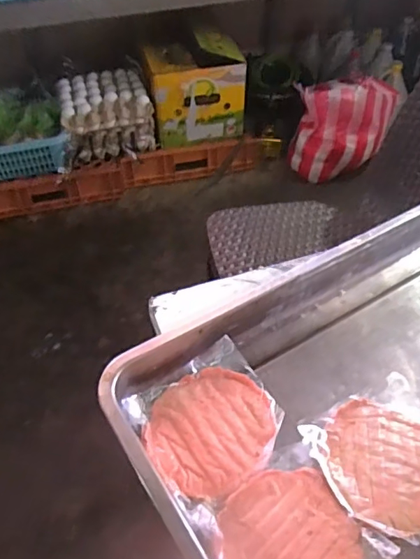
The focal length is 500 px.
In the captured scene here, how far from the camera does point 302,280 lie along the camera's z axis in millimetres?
524

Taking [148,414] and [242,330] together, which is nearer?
[148,414]

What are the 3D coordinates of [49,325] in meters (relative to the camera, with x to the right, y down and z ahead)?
(-0.517, 0.149, 1.633)

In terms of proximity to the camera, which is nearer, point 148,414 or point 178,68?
point 148,414

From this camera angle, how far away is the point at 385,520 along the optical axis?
388mm

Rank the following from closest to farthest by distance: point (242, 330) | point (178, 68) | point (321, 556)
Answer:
point (321, 556) → point (242, 330) → point (178, 68)

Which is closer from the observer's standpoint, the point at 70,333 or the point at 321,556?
the point at 321,556

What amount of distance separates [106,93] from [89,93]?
57mm

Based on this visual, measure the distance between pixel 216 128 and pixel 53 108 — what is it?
533 millimetres

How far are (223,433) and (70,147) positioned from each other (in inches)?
54.31

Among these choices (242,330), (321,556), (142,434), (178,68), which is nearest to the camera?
(321,556)

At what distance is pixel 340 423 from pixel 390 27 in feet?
7.27

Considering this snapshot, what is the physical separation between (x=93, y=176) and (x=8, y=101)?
0.34 metres

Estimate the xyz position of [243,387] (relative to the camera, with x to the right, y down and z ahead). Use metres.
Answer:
(0.031, 0.100, 0.466)

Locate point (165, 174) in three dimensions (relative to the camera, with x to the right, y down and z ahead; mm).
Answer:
(-150, -352, 1698)

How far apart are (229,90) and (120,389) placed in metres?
1.44

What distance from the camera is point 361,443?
431 millimetres

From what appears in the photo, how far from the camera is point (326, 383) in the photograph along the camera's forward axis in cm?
47.6

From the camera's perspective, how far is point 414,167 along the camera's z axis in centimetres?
94.6

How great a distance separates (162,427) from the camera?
1.445ft

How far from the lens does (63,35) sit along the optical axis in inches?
65.05

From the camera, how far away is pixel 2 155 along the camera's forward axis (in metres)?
1.56

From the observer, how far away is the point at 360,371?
489 millimetres
